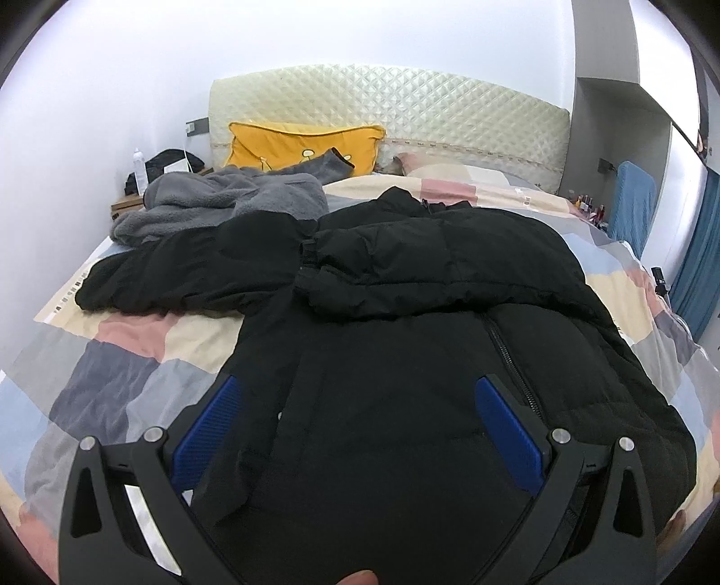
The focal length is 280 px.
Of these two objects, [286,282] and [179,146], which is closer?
[286,282]

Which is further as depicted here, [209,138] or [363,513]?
[209,138]

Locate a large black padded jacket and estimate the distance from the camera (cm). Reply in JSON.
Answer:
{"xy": [405, 342], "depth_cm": 25.8}

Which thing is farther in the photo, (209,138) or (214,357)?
(209,138)

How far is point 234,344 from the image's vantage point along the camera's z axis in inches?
12.25

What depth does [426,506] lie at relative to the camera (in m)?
0.127

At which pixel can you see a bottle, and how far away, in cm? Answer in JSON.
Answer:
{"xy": [140, 167], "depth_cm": 81.6}

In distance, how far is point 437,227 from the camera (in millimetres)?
339

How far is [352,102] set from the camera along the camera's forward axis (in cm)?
93.6

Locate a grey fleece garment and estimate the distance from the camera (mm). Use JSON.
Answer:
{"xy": [225, 203], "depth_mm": 559}

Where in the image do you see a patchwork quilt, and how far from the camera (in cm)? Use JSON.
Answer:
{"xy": [135, 360], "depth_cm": 27.1}

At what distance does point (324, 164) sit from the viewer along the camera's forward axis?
848 millimetres

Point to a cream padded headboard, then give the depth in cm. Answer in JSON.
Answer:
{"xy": [405, 104], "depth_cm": 93.1}

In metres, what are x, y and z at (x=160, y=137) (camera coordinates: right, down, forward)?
(-1.091, -0.886, 1.059)

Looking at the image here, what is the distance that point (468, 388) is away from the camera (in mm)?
199

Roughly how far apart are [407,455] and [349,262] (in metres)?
0.220

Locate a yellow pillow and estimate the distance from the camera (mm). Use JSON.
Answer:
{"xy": [293, 140], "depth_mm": 923}

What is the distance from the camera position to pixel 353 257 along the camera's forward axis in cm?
32.1

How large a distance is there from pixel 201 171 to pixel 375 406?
1.428 meters

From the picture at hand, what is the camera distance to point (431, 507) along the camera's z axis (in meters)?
0.126

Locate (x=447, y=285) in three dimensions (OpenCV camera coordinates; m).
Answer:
(0.099, -0.012, 0.292)

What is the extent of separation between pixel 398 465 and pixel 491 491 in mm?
65

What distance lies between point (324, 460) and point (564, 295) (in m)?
0.341
